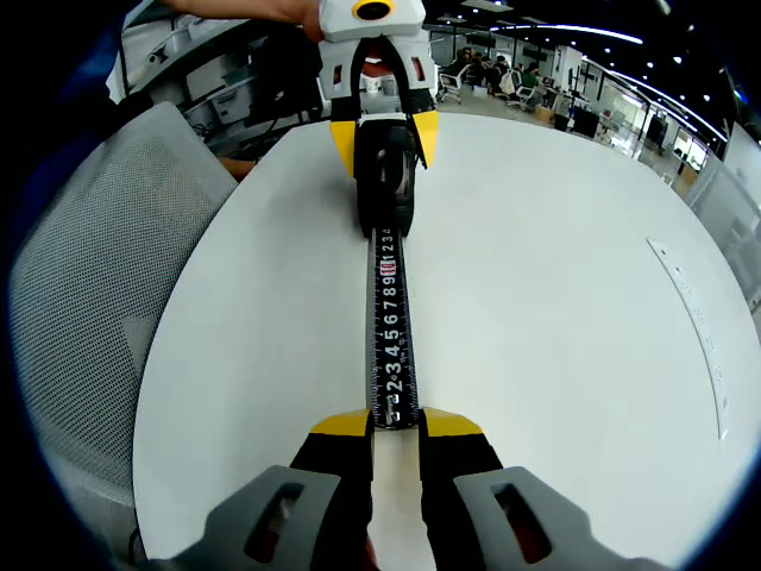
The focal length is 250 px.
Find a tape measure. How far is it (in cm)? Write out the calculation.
Position in the image: (392, 357)
Edge pixels: (368, 330), (410, 326)
Span in pixels = √((410 - 368)² + (330 - 326)²) = 42 px
Physical span ≈ 2.3 cm
Depth = focal length · physical span / span in pixels = 250 · 2.3 / 42 = 13.7 cm
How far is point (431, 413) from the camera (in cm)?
9.9
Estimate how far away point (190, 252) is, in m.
0.239
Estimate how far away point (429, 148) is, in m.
0.178
